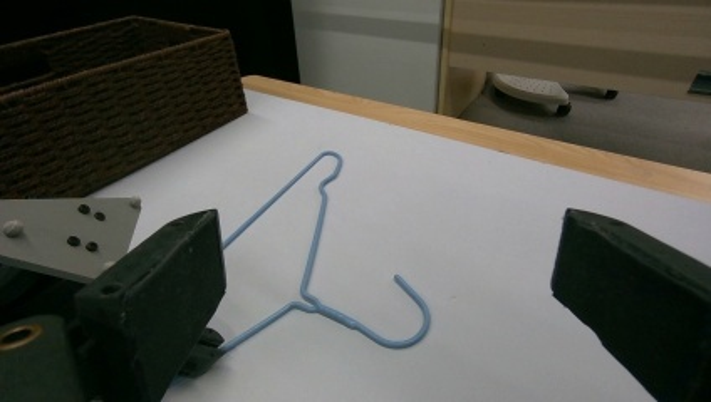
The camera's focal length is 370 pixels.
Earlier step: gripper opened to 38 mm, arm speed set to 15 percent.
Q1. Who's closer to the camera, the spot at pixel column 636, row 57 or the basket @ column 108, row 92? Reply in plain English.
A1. Pretty sure it's the basket @ column 108, row 92.

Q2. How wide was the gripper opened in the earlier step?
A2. The gripper was opened to 38 mm.

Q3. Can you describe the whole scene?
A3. A blue clothes hanger lies on a white table with a light wooden edge, and a dark brown woven basket stands at the upper left. Dark gripper fingers reach in from both sides of the view. Part of the floor and some furniture can be seen beyond the table.

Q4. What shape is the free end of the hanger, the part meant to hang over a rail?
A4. It is curved into an open hook.

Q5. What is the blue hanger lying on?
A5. The white tabletop

